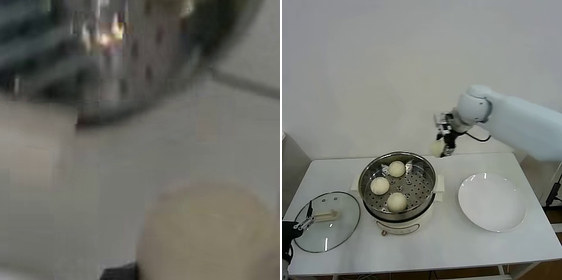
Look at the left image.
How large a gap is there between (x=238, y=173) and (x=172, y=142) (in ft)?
0.30

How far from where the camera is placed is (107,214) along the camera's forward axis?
0.49 metres

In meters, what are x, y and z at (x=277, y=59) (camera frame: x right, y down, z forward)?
(0.175, -0.102, 0.578)

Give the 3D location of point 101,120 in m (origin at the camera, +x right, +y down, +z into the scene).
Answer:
(-0.026, -0.013, 0.332)

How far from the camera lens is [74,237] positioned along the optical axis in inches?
18.60

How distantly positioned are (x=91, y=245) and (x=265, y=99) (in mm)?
272

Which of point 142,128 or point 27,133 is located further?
point 142,128

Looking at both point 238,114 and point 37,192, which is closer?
point 37,192

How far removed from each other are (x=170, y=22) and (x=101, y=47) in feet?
0.21

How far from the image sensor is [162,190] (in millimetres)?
509

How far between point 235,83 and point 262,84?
0.125 feet

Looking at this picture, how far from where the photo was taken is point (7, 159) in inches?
10.86

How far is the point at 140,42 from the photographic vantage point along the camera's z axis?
36.9cm

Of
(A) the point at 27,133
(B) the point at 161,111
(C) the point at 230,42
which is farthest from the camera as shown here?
(B) the point at 161,111

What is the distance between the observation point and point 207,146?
53.2 centimetres

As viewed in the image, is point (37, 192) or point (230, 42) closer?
point (230, 42)

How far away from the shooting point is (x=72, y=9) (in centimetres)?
35.3

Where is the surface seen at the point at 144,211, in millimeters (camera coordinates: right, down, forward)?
(6, 77, 499)

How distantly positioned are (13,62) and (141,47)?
0.318ft

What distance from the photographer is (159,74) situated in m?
0.37

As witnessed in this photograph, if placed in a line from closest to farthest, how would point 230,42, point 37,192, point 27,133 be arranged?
point 27,133, point 230,42, point 37,192

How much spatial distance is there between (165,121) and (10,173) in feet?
0.86

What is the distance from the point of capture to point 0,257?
0.45 meters
